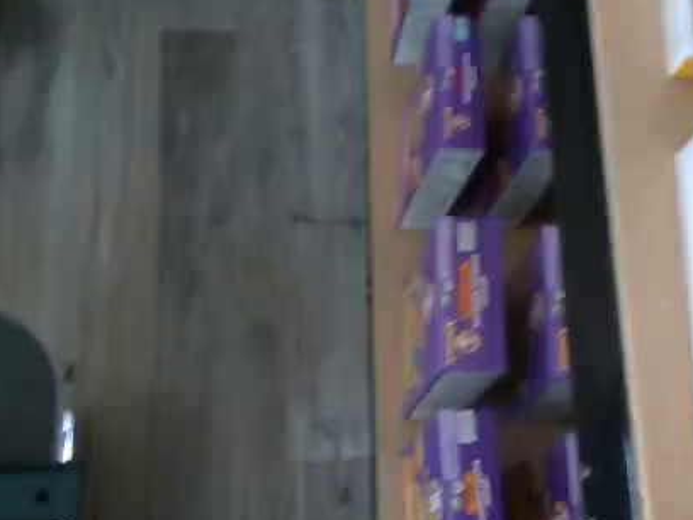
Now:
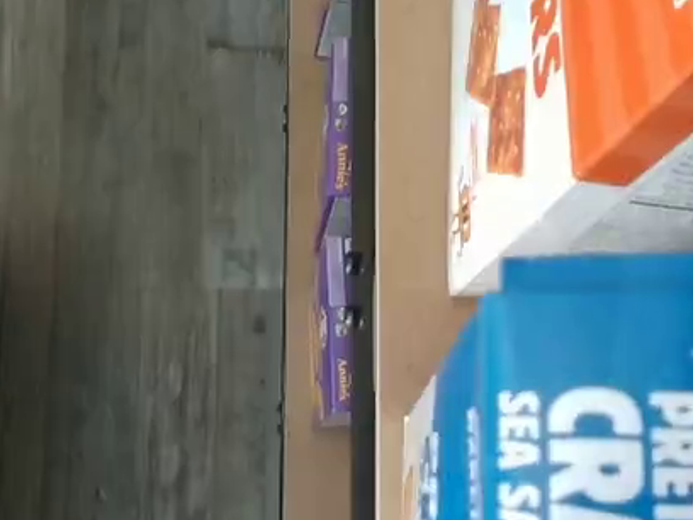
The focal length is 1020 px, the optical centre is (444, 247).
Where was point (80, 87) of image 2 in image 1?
[171, 263]
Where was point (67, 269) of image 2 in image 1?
[159, 443]
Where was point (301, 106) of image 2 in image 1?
[386, 277]
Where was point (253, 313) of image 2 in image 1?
[340, 483]
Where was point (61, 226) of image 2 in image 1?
[154, 400]
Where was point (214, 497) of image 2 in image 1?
out of view
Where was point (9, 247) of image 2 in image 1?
[103, 422]
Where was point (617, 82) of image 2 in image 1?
out of view
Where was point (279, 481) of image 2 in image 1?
out of view
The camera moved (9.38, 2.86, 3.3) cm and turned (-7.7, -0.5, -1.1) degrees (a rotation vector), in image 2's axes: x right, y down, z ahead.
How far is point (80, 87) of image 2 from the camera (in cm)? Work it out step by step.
Same point in image 1: (171, 263)
Lens distortion: small
Corrected for the turn = (171, 263) rotated by (7.7, 0.5, 1.1) degrees = (180, 120)
Parallax in x = 180 - 80 = 100 px
Pixels from centre = 180 - 444 = -264 px
Depth = (focal length × move right - pixels from centre × move ahead) / parallax = (1020 × 9.38 - (-264) × 3.3) / 100 = (9567.6 - (-871.2)) / 100 = 10438.8 / 100 = 104.4 cm
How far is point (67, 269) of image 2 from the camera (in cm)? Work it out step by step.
Same point in image 1: (159, 443)
Lens distortion: small
Corrected for the turn = (159, 443) rotated by (7.7, 0.5, 1.1) degrees = (171, 298)
Parallax in x = 171 - 67 = 104 px
Pixels from centre = 171 - 444 = -273 px
Depth = (focal length × move right - pixels from centre × move ahead) / parallax = (1020 × 9.38 - (-273) × 3.3) / 104 = (9567.6 - (-900.9)) / 104 = 10468.5 / 104 = 100.7 cm
